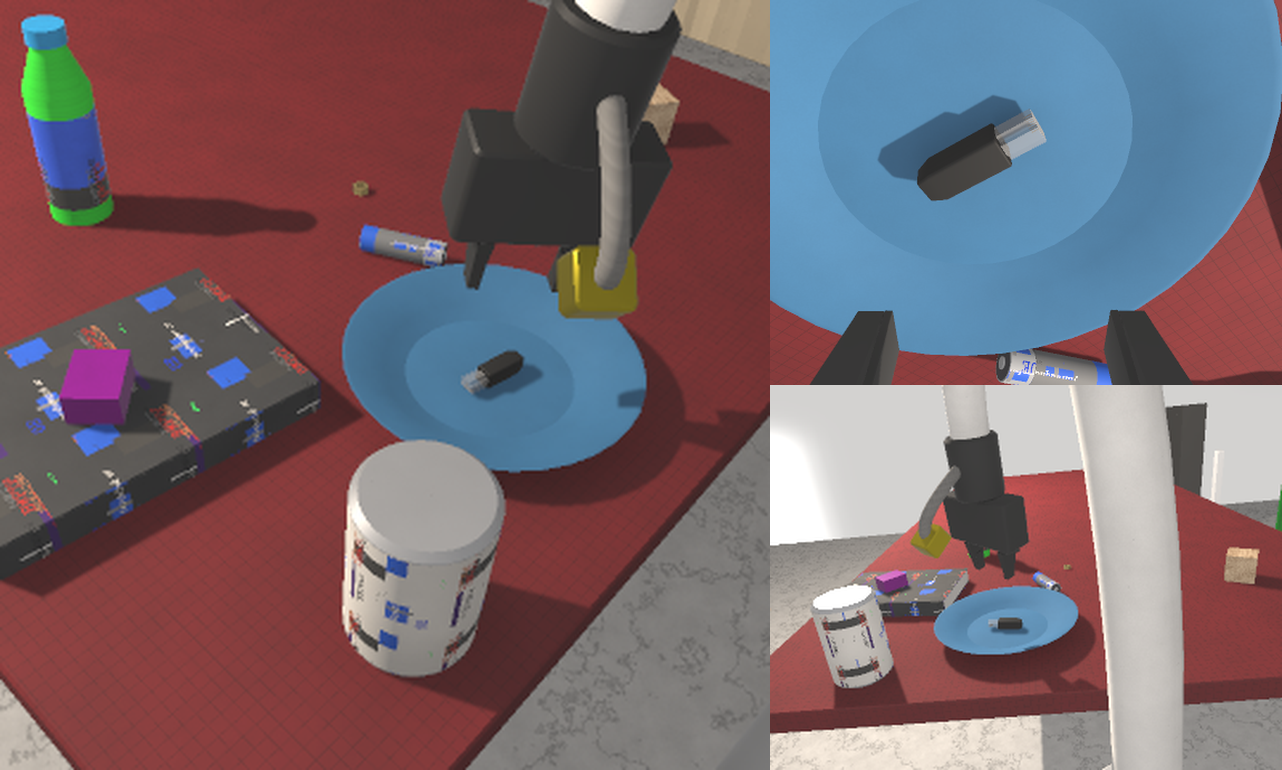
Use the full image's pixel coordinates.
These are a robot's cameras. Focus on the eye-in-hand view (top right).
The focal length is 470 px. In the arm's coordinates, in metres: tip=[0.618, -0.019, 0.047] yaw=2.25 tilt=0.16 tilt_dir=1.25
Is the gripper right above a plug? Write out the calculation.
Plug: at (978, 157)
Spot straight below the gripper: (983, 148)
Gap right in the picture: about -0.003 m
Gap up in the picture: about -0.003 m
Picture right, in the arm's axes = (cos(yaw), sin(yaw)) = (cos(2.25), sin(2.25)) = (-0.628, 0.778)
Picture up, in the arm's axes = (-sin(yaw), cos(yaw)) = (-0.778, -0.628)
Move = gap right * picture right + gap up * picture up = -0.003 * (-0.628, 0.778) + (-0.003) * (-0.778, -0.628) = (0.004, 0.000) m
Target = tip + move = (0.618, -0.019) + (0.004, 0.000) = (0.622, -0.019) m
Distance to move = sqrt(0.004^2 + 0.000^2) = 0.004 m
Lined up (within 0.02 m)? 0.004 < 0.02, so yes
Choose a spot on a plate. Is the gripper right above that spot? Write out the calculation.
Plate: at (929, 58)
Spot straight below the gripper: (983, 148)
Gap right in the picture: about -0.017 m
Gap up in the picture: about 0.028 m
Picture right, in the arm's axes = (cos(yaw), sin(yaw)) = (cos(2.25), sin(2.25)) = (-0.628, 0.778)
Picture up, in the arm's axes = (-sin(yaw), cos(yaw)) = (-0.778, -0.628)
Move = gap right * picture right + gap up * picture up = -0.017 * (-0.628, 0.778) + 0.028 * (-0.778, -0.628) = (-0.011, -0.031) m
Target = tip + move = (0.618, -0.019) + (-0.011, -0.031) = (0.607, -0.050) m
Distance to move = sqrt((-0.011)^2 + (-0.031)^2) = 0.033 m
Lined up (within 0.02 m)? 0.033 >= 0.02, so no
